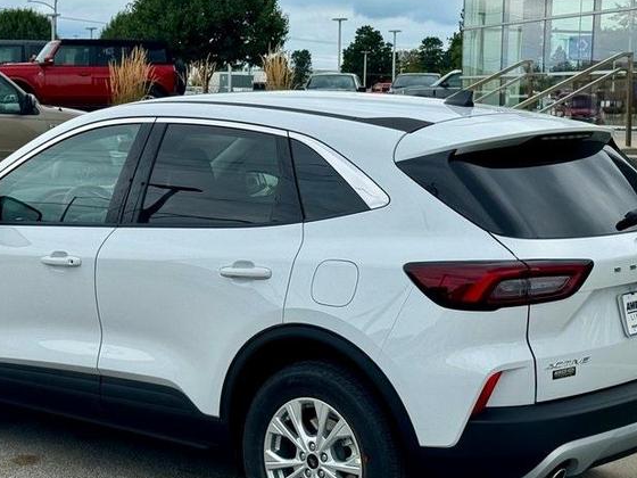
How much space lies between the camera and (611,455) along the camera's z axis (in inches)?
177

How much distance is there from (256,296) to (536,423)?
111cm

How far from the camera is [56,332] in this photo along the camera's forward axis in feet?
17.6

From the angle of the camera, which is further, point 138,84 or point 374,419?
point 138,84

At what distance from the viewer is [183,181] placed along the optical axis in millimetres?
5123

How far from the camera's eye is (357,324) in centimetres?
433

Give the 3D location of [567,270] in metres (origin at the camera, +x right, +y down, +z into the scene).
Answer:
(0.83, 0.10, 4.28)

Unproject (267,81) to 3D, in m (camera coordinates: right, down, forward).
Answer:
(-0.77, -2.40, 19.32)

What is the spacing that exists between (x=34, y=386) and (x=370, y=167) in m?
1.88

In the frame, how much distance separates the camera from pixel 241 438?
16.1ft

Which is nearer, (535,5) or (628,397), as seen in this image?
(628,397)

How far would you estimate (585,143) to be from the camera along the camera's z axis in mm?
4964

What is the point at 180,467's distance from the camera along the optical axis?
573cm

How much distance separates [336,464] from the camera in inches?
176

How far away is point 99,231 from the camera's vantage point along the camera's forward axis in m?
5.26

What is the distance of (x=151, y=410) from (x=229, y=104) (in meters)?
1.29

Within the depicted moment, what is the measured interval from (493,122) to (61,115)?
1281 cm

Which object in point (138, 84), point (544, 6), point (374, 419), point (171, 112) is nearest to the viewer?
point (374, 419)

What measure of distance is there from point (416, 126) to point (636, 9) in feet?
76.1

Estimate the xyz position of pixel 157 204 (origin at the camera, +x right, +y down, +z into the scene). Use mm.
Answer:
(-656, -141, 5151)

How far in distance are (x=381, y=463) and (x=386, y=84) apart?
50.0m

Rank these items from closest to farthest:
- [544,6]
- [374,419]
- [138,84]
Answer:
1. [374,419]
2. [138,84]
3. [544,6]
